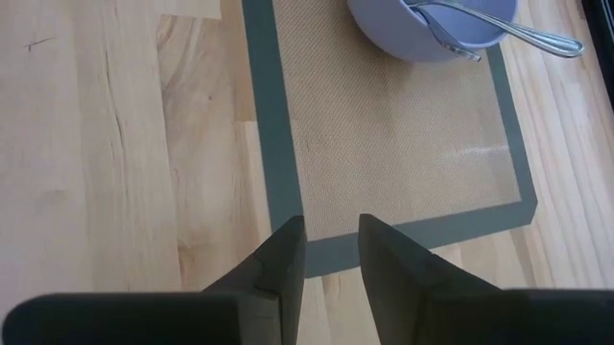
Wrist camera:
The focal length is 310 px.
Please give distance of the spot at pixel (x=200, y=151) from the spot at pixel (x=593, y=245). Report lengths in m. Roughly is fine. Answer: 0.44 m
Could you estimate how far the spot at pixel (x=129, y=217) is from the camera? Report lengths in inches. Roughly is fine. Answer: 7 in
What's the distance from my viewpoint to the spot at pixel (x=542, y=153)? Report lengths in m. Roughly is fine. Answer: 0.35 m
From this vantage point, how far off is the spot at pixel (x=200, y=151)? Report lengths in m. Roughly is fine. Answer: 0.21 m
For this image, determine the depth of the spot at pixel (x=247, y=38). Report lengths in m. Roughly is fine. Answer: 0.23 m
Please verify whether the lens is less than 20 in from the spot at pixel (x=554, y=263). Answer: Yes
